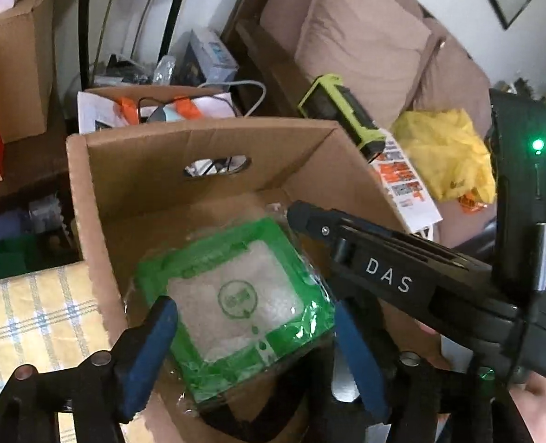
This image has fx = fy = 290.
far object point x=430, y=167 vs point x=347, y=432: point x=430, y=167
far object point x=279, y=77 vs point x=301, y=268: point x=279, y=77
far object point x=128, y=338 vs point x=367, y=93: point x=367, y=93
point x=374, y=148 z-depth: 39.9 cm
